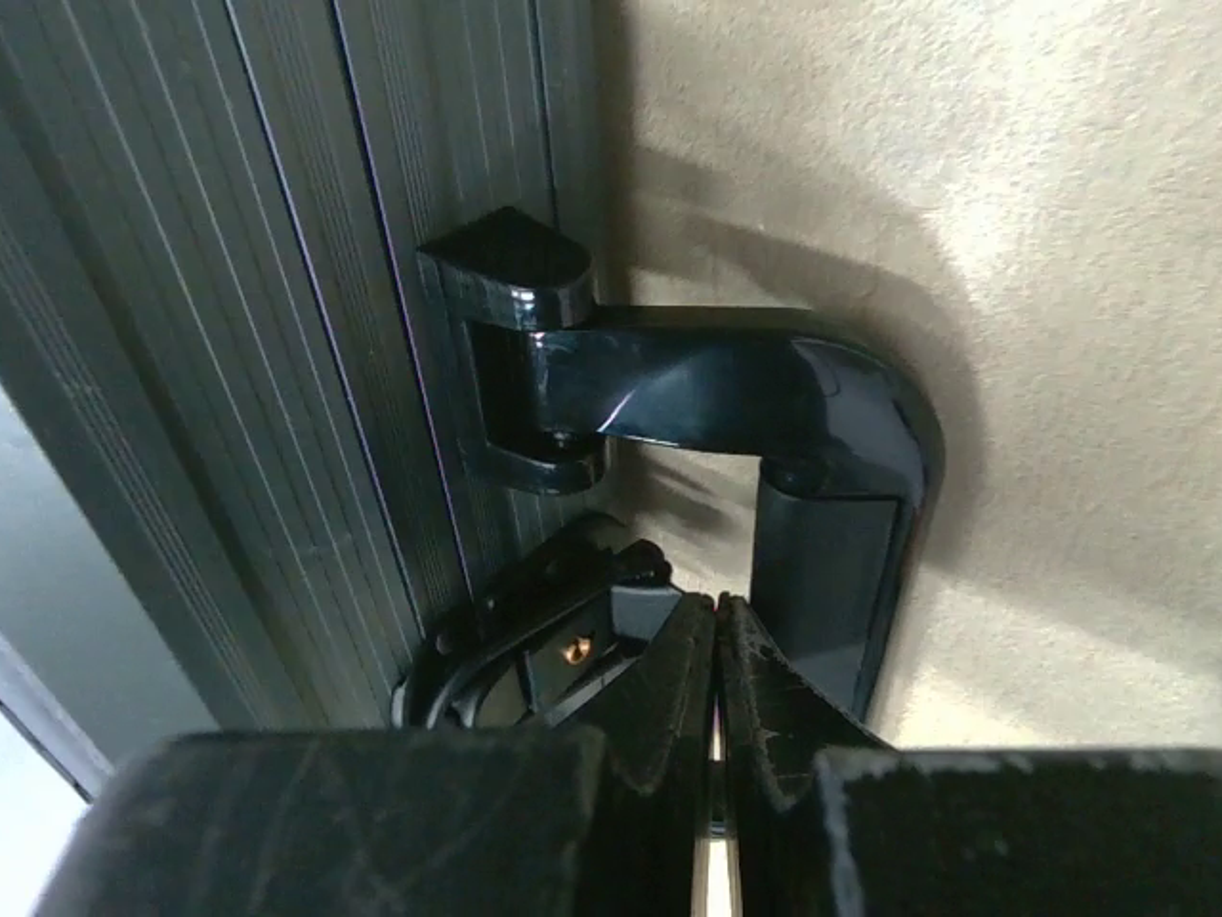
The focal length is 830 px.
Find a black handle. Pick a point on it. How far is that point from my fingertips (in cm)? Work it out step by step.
Where the fingertips would meet: at (716, 617), depth: about 14.8 cm
Black handle: at (709, 381), depth: about 10.7 cm
Forward = object depth - fingertip depth = 10.7 - 14.8 = -4.1 cm
Right of the fingertips: about 0.0 cm
Down from the fingertips: about -3.8 cm
Total distance = sqrt(forward^2 + right^2 + down^2) = sqrt((-4.1)^2 + 0.0^2 + (-3.8)^2) = 5.6 cm
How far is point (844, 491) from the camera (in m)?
0.118
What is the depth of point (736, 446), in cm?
11.2
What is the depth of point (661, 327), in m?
0.104
